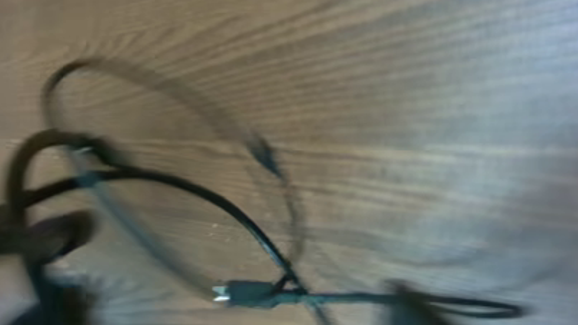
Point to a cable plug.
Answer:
[240, 295]

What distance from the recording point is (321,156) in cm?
39.9

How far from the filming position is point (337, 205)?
396 mm

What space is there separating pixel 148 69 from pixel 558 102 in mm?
378

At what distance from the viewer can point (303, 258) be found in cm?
41.8

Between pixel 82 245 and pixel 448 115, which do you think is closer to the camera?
pixel 448 115

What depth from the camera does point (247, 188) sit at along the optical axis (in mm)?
441

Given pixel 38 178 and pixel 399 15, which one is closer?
pixel 399 15

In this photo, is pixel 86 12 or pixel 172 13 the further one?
pixel 86 12

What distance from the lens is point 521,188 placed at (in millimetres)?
329

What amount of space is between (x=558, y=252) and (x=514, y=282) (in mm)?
35

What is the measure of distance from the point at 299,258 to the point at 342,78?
16.2cm

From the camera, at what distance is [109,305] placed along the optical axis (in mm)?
559

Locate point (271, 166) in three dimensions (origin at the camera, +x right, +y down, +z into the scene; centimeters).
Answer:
(-1.7, 0.3, 42.5)

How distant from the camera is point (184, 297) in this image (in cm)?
49.5

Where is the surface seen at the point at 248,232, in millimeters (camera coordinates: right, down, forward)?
(-39, 66, 445)

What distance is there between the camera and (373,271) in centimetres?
38.7

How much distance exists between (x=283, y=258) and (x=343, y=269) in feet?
0.189
